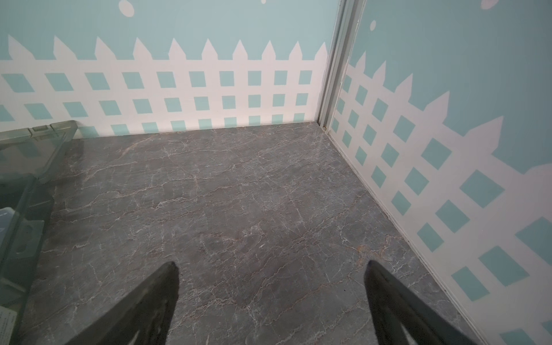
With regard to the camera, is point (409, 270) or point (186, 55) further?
point (186, 55)

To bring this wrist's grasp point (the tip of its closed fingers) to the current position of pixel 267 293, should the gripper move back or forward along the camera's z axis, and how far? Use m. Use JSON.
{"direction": "forward", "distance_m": 0.116}

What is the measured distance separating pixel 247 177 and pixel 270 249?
0.411ft

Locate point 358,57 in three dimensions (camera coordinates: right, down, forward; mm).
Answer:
(176, -204, 391)

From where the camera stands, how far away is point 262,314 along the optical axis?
7.75 inches

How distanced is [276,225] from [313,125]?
10.93 inches

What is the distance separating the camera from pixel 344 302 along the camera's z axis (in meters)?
0.21

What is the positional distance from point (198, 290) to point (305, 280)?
4.65 inches

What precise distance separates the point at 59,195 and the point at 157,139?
0.16 meters

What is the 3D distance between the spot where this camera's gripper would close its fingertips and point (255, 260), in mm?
153

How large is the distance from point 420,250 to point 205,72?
48.7 cm

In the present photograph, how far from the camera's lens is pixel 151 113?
425mm

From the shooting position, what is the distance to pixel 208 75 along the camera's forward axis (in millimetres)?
407

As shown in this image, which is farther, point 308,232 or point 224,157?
point 224,157

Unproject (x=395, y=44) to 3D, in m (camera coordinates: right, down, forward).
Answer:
(0.195, -0.178, 0.304)

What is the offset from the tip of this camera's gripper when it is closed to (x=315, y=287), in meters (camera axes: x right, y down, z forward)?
(0.051, 0.079, 0.123)

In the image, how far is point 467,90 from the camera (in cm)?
22.0

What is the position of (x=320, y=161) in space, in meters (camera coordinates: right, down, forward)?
(0.095, -0.007, 0.377)

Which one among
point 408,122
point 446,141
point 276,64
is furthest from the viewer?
point 276,64

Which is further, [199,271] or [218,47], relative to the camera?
[218,47]

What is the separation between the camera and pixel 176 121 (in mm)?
447

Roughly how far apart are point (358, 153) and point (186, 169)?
348 mm

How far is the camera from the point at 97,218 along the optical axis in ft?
0.86

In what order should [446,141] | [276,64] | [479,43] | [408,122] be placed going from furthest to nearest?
1. [276,64]
2. [408,122]
3. [446,141]
4. [479,43]

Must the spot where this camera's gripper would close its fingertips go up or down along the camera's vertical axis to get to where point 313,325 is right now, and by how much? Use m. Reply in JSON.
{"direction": "down", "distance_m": 0.100}

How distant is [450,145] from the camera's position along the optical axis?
244 millimetres

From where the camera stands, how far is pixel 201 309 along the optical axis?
196mm
